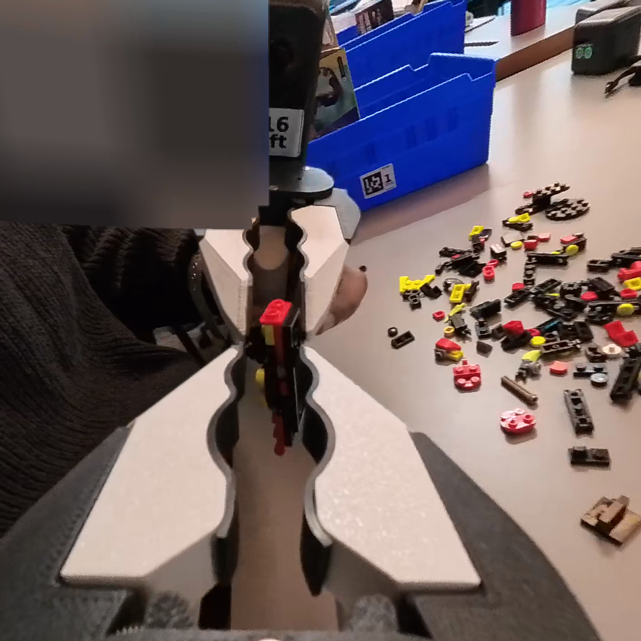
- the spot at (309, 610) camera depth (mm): 180
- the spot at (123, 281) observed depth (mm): 375
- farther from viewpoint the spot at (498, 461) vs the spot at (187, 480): spot at (498, 461)
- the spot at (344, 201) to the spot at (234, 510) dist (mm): 210
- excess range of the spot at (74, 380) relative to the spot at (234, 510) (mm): 175
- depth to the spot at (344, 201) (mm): 252
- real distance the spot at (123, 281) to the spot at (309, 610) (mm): 320
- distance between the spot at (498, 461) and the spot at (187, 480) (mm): 198
